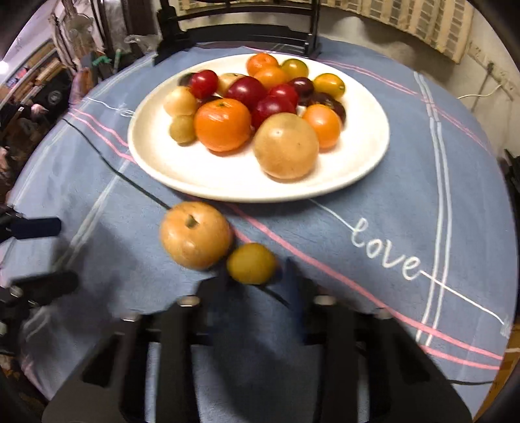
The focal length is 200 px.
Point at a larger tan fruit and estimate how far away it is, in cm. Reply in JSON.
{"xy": [195, 235], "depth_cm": 11.1}
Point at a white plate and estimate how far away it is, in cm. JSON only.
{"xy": [357, 169], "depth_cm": 11.5}
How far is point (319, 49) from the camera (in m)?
0.277
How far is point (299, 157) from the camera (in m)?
0.121
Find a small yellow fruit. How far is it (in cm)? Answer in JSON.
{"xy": [251, 263], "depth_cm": 10.8}
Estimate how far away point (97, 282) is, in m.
0.120
